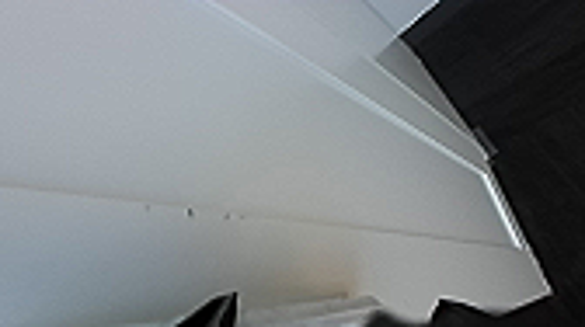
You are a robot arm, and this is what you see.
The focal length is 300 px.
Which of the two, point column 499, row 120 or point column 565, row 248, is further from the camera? point column 499, row 120
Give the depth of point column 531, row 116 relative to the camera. 32.6 in
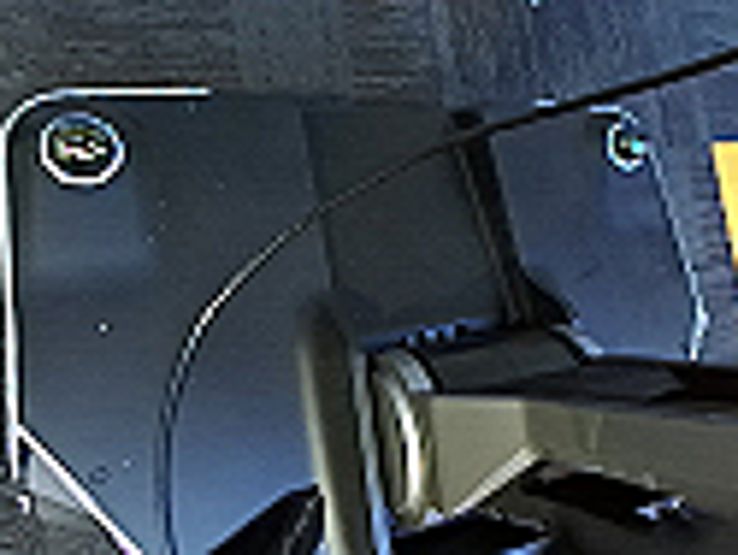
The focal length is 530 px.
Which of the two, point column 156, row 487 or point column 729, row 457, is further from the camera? point column 156, row 487
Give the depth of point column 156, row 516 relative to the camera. 14.1 in
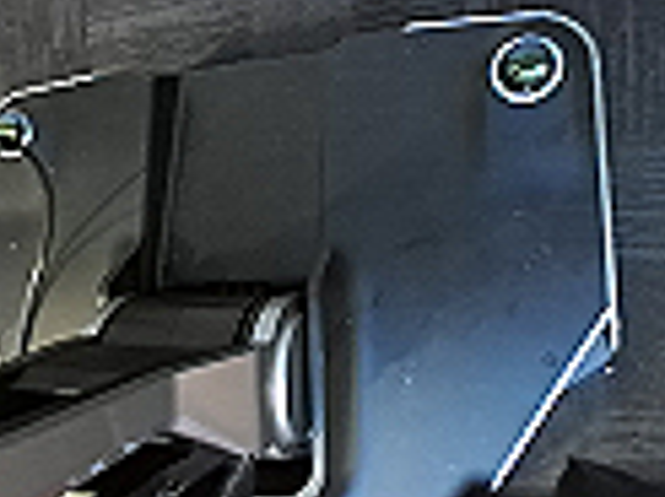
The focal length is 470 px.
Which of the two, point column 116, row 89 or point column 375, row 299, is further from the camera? point column 116, row 89
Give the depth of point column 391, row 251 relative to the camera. 16.1 in
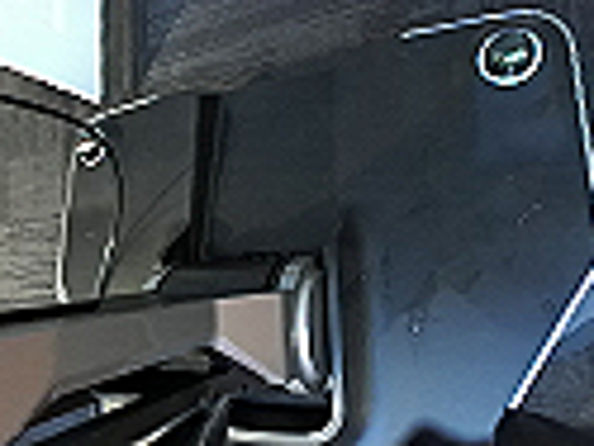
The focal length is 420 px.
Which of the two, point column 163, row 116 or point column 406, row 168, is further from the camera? point column 163, row 116
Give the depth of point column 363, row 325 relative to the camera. 15.9 in
